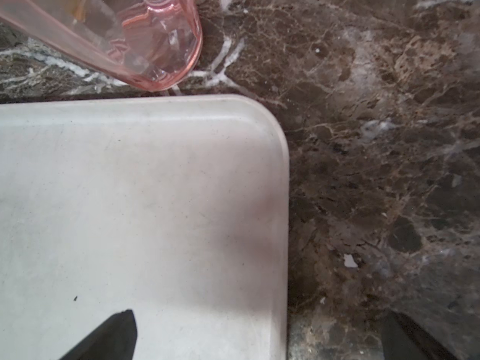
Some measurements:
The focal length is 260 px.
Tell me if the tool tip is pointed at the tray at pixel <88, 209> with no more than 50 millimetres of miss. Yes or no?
No.
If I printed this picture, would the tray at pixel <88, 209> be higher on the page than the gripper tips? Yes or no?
Yes.
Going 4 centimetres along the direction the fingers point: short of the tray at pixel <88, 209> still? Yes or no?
Yes.
